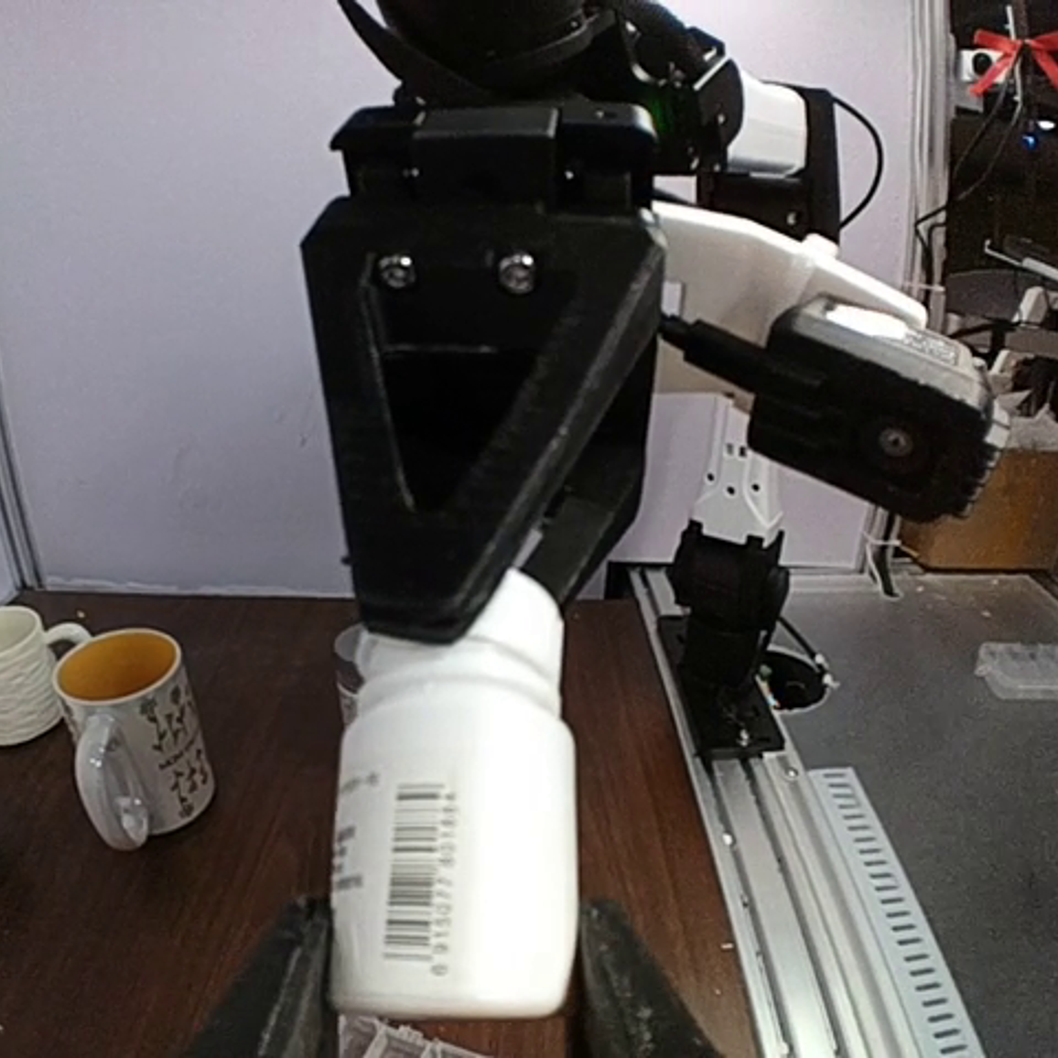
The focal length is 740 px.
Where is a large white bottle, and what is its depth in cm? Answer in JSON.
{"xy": [455, 891], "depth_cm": 7.5}
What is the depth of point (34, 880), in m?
0.41
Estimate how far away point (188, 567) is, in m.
0.84
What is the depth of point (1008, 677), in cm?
54.2
